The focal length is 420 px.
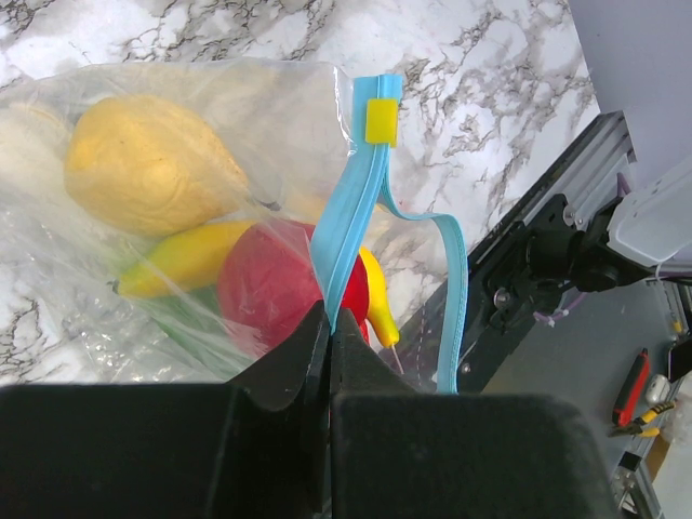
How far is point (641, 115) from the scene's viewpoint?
64.5cm

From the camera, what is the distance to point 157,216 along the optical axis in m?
0.237

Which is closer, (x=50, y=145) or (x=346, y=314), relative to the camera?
(x=346, y=314)

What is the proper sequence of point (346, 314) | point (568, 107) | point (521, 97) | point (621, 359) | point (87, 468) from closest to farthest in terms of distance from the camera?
point (87, 468), point (346, 314), point (521, 97), point (568, 107), point (621, 359)

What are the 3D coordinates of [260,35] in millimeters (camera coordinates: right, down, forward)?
(-72, -187, 342)

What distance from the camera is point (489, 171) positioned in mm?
506

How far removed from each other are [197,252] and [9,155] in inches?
5.46

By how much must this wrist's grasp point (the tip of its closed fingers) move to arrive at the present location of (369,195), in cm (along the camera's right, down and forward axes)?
(1.3, -4.1, -1.5)

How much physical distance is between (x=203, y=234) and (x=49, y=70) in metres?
0.157

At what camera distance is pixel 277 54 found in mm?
351

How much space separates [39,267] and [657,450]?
41.29 inches

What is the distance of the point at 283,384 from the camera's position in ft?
0.257

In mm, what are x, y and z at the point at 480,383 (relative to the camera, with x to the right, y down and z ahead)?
(160, 144, 514)

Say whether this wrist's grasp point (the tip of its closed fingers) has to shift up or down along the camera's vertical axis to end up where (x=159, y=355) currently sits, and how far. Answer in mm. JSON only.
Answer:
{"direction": "down", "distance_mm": 48}

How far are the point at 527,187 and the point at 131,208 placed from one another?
479mm

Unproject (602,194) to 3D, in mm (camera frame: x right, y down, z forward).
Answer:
(397, -110, 657)

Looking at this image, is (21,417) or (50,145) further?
(50,145)

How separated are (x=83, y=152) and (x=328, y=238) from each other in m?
0.179

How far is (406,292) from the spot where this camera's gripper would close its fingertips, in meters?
0.302

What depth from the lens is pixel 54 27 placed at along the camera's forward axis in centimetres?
26.7

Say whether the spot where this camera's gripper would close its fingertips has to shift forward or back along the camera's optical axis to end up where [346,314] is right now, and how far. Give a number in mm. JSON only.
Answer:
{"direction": "back", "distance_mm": 18}

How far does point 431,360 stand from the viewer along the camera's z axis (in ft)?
1.547

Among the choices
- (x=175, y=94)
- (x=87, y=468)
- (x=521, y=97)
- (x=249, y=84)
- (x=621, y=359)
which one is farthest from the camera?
(x=621, y=359)

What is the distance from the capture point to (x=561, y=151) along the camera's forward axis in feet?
1.939

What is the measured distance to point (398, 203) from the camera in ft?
1.415

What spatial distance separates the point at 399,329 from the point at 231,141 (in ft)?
0.805

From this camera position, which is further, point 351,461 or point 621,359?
point 621,359
